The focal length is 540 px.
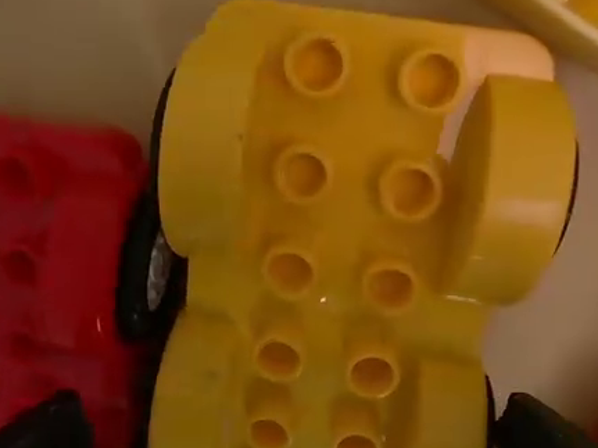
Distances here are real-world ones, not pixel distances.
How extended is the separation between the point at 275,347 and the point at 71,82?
65mm

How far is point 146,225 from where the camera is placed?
3.35 inches

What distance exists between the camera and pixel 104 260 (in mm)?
82

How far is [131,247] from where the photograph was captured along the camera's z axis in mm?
85

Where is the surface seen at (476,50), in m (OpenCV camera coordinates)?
(0.024, -0.024, 0.074)

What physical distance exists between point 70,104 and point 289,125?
0.180ft

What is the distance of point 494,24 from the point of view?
0.094m

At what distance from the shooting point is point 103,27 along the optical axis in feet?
0.330

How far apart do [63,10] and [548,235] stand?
0.303ft

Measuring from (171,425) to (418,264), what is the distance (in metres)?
0.046

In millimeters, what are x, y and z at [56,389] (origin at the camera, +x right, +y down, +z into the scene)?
(-43, 29, 95)

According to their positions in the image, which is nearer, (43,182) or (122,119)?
(43,182)

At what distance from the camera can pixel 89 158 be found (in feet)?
0.274

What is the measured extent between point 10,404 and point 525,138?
0.097 meters

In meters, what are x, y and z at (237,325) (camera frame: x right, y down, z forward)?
(-0.010, 0.016, 0.087)

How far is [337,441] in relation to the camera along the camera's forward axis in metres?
0.088

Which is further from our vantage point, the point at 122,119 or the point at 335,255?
the point at 122,119

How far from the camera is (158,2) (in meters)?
0.098

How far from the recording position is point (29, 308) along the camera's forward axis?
91 millimetres
